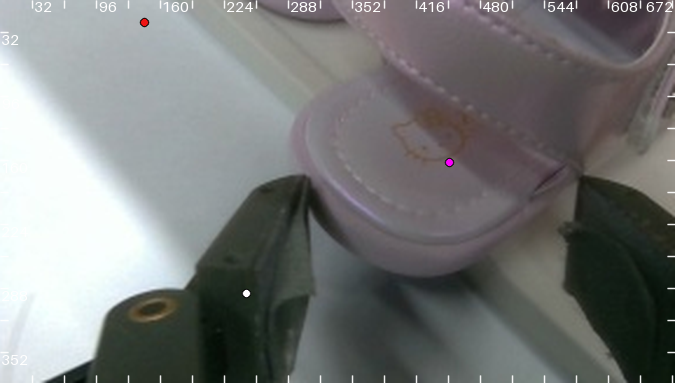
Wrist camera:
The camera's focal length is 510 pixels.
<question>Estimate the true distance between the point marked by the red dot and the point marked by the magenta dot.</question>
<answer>11.3 cm.</answer>
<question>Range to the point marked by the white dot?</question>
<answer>6.8 cm.</answer>
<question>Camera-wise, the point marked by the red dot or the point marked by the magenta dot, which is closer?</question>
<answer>The point marked by the magenta dot.</answer>
